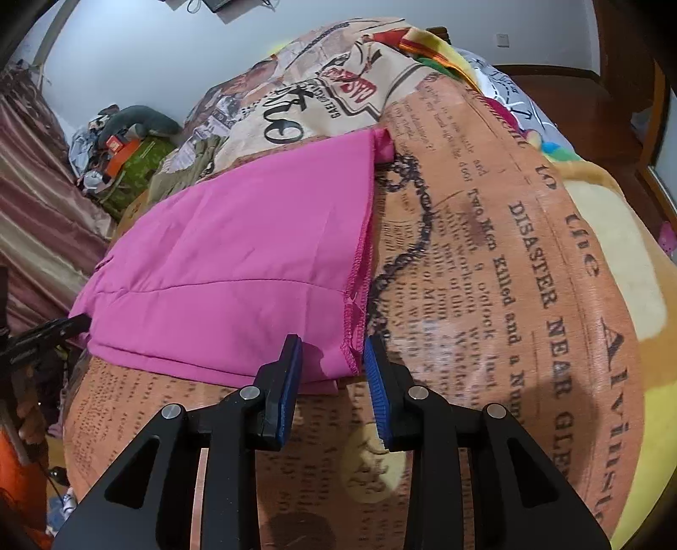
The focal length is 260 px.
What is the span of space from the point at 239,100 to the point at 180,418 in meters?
0.76

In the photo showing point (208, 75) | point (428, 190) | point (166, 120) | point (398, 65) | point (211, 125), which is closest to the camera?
point (428, 190)

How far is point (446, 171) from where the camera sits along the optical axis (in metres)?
0.17

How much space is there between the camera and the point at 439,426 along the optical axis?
0.06m

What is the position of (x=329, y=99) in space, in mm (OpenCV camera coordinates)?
(0, -255, 305)

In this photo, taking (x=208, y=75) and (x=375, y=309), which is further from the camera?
(x=208, y=75)

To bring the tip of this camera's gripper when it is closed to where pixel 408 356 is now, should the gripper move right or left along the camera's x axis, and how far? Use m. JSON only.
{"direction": "right", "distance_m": 0.041}

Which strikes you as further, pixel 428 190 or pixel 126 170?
pixel 126 170

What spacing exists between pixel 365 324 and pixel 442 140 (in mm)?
176

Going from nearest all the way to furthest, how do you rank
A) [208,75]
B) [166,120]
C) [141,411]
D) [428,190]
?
[141,411]
[428,190]
[208,75]
[166,120]

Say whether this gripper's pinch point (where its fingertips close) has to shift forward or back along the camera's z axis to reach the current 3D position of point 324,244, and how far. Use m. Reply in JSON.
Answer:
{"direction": "forward", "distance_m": 0.020}

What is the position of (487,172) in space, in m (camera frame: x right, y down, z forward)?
(0.107, -0.073, 0.144)

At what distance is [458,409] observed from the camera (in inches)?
2.77

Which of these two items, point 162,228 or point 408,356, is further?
point 162,228

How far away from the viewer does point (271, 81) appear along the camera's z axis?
1.726ft

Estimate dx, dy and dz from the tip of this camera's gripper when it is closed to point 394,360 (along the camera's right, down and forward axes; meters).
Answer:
(0.034, 0.007, 0.004)

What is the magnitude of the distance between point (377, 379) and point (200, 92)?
5.941ft

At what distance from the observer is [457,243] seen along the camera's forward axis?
15.4cm

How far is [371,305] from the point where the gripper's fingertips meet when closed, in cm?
3.7

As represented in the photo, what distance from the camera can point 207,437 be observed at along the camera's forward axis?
6.3cm

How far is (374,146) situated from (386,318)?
0.16 m

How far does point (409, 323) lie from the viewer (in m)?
0.14

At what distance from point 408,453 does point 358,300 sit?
8.5 cm

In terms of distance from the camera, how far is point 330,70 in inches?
15.87

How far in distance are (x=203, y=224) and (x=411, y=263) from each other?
154mm

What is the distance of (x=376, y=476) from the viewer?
9.8 centimetres

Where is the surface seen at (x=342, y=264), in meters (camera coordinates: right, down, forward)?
(0.007, -0.009, 0.142)
